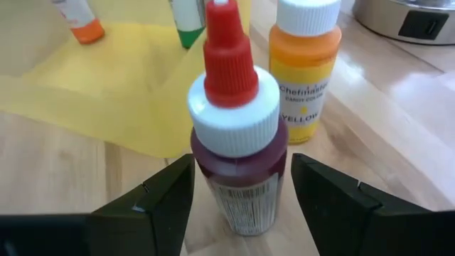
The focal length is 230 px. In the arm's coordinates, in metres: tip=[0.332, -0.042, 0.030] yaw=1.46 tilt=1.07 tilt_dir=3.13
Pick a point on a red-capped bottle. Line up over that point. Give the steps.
Red-capped bottle: at (239, 134)
Going straight down, the gripper lands at: (255, 202)
Offset right in the picture ≈ 0.002 m
Offset up in the picture ≈ -0.017 m, after correcting for the viewing angle (in raw pixels, the point is above the landing spot)
Picture right, in the arm's axes = (cos(yaw), sin(yaw)) = (cos(1.46), sin(1.46)) = (0.111, 0.994)
Picture up, in the arm's axes = (-sin(yaw), cos(yaw)) = (-0.994, 0.111)
Move = offset right × picture right + offset up × picture up = 0.002 × (0.111, 0.994) + (-0.017) × (-0.994, 0.111) = (0.017, 0.000) m
Goal = tip + move = (0.332, -0.042) + (0.017, 0.000) = (0.349, -0.042) m
Length of the move = √(0.017² + 0.000²) = 0.017 m
Lined up before the move (within 0.02 m)? 0.017 < 0.02, so yes
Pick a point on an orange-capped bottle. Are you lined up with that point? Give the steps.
Orange-capped bottle: at (87, 30)
Going straight down, the gripper lands at: (255, 202)
Offset right in the picture ≈ -0.182 m
Offset up in the picture ≈ 0.210 m
Picture right, in the arm's axes = (cos(yaw), sin(yaw)) = (cos(1.46), sin(1.46)) = (0.111, 0.994)
Picture up, in the arm's axes = (-sin(yaw), cos(yaw)) = (-0.994, 0.111)
Move = offset right × picture right + offset up × picture up = -0.182 × (0.111, 0.994) + 0.210 × (-0.994, 0.111) = (-0.229, -0.158) m
Goal = tip + move = (0.332, -0.042) + (-0.229, -0.158) = (0.103, -0.200) m
Length of the move = √((-0.229)² + (-0.158)²) = 0.278 m
Lined up (within 0.02 m)? 0.278 ≥ 0.02, so no
